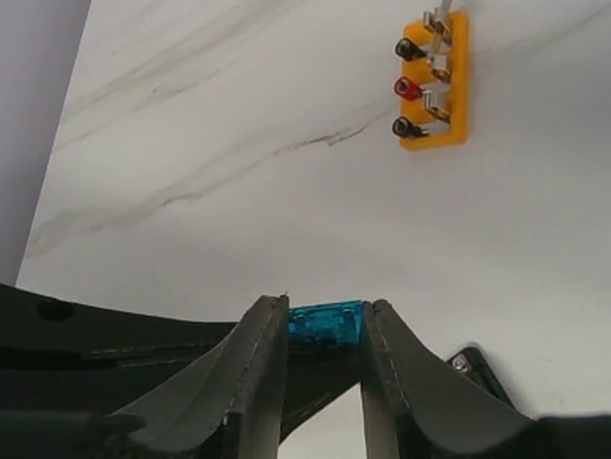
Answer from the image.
I'd like to know which is nearer the camera: the point at (518, 385) or the point at (410, 319). Reply in plain English.
=> The point at (518, 385), I think.
Between the point at (518, 385) and the point at (273, 204), what's the distance? Reply in plain English.
=> Roughly 20.9 centimeters in a straight line.
Give the depth of the point at (493, 237) relative to the camera. Reply in plain English.
=> Depth: 32.5 centimeters.
I need to know which is nearer the camera, the point at (561, 450) or the point at (38, 21). Reply in plain English.
=> The closer one is the point at (561, 450).
